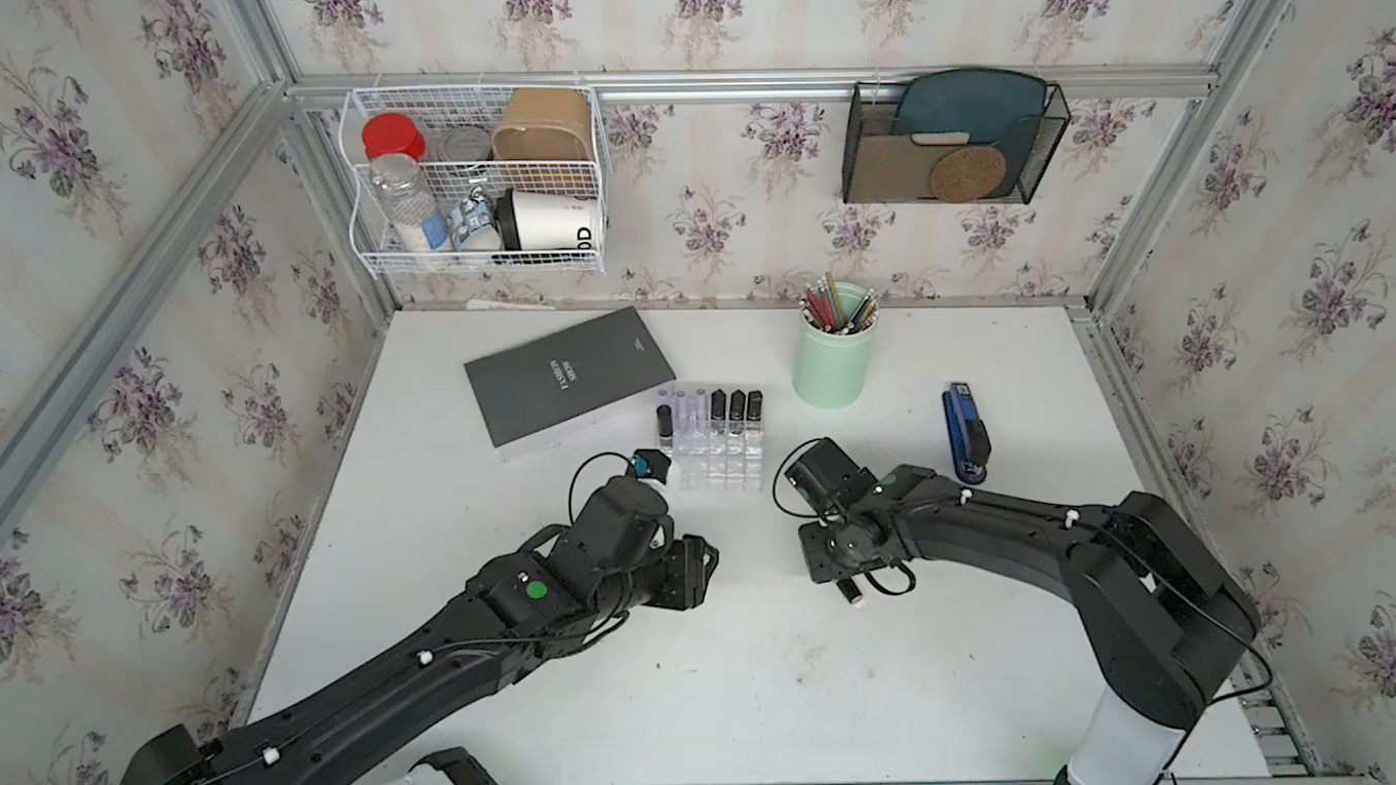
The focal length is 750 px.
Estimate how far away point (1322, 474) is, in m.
0.85
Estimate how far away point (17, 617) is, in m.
0.62
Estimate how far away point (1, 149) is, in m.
0.60
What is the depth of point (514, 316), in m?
1.23
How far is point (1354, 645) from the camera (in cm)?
80.5
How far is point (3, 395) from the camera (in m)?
0.60
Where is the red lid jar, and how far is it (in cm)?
(383, 132), 93.0 cm
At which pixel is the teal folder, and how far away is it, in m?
(983, 107), 0.944 m
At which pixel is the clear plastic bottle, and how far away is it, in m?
(407, 208), 0.929 m
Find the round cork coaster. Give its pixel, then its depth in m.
(959, 175), 0.994 m
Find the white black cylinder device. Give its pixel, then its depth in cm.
(526, 220), 94.1 cm
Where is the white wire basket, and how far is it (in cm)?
(494, 174), 94.5 cm
